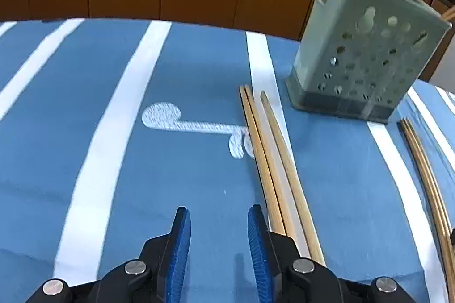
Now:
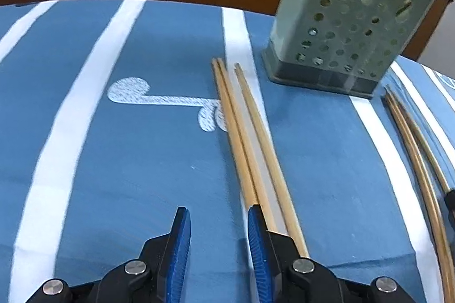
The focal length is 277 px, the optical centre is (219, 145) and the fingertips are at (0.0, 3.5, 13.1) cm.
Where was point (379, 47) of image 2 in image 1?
[396, 76]
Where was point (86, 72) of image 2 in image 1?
[119, 96]
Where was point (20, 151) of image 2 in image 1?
[55, 170]
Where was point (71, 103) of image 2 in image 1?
[106, 127]
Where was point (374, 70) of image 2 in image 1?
[390, 97]
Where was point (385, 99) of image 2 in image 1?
[400, 125]
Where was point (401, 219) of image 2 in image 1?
[412, 239]
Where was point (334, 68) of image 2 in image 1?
[354, 96]
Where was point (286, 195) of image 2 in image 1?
[309, 219]
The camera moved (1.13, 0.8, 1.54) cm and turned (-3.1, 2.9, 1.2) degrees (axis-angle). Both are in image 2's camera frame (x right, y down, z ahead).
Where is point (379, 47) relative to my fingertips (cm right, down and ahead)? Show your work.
In image 1: (396, 76)
Lens distortion: too large to triangulate
Depth by eye ≈ 22.1 cm
Right of the camera ≈ 15.4 cm
Down from the camera ≈ -9.3 cm
From the fingertips = (right, down, depth) − fingertips = (15.4, -9.3, 22.1) − (0.0, 3.5, 13.1) = (15.4, -12.8, 9.0) cm
Between the fingers? no
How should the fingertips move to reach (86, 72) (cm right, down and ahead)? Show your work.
In image 1: (119, 96)
Lens distortion: too large to triangulate
Depth by eye ≈ 21.4 cm
Right of the camera ≈ -11.5 cm
Down from the camera ≈ -6.3 cm
From the fingertips = (right, down, depth) − fingertips = (-11.5, -6.3, 21.4) − (0.0, 3.5, 13.1) = (-11.5, -9.8, 8.3) cm
Between the fingers? no
